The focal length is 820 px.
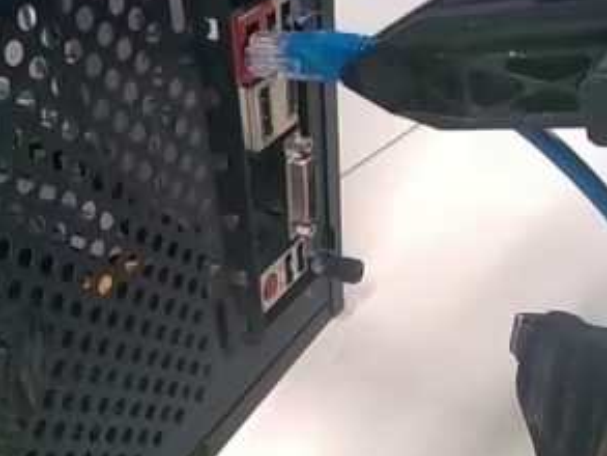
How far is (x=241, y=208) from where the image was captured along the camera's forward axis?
0.247 m

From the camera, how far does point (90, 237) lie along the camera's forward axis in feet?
0.629

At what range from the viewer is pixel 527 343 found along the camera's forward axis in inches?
4.17

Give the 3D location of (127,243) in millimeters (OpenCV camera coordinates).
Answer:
(-45, 4, 205)

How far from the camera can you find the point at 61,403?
0.629 feet

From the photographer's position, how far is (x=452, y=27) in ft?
0.618

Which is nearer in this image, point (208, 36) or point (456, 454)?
point (208, 36)

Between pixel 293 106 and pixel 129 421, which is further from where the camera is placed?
pixel 293 106

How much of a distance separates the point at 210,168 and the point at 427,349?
121 millimetres

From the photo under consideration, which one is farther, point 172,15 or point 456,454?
point 456,454

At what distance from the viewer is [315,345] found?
1.022 feet

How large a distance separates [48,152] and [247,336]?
113 mm

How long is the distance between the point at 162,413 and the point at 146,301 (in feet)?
0.132

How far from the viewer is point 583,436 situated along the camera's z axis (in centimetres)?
8.7

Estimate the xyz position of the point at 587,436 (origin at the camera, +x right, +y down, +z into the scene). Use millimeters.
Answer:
(29, 21, 86)

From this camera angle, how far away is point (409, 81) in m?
0.200

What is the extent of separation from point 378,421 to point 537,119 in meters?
0.131

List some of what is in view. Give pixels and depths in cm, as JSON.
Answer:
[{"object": "panel there", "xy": [77, 214], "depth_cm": 18.7}]
